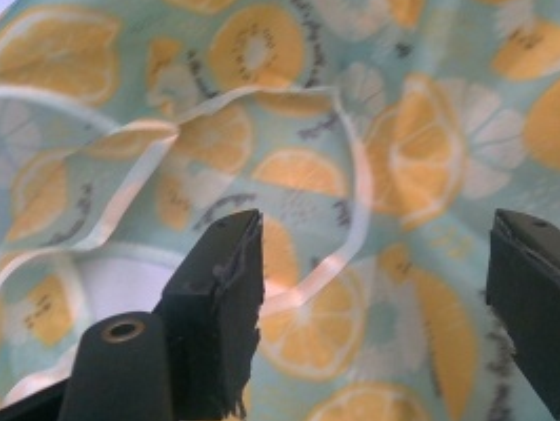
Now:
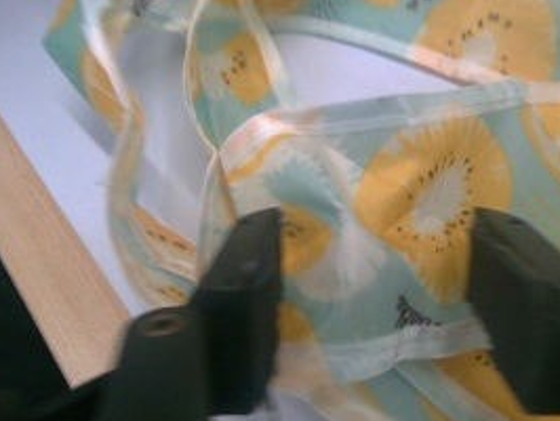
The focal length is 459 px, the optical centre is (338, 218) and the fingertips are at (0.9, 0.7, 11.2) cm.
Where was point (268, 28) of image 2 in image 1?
[75, 263]
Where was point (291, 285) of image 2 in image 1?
out of view
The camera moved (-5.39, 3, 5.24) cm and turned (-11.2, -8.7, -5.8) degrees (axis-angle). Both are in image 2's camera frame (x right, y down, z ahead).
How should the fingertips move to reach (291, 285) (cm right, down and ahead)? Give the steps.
In image 1: out of view, so can't triangulate
Estimated depth ≈ 10.1 cm
Right of the camera = (x − centre x) × depth ÷ focal length = (291 − 338) × 10.1 ÷ 459 = -1.0 cm
Down from the camera = (y − centre y) × depth ÷ focal length = (285 − 218) × 10.1 ÷ 459 = 1.5 cm
From the fingertips = (right, down, depth) − fingertips = (-1.0, 1.5, 10.1) − (0.9, 0.7, 11.2) = (-1.9, 0.8, -1.1) cm
Between the fingers? yes
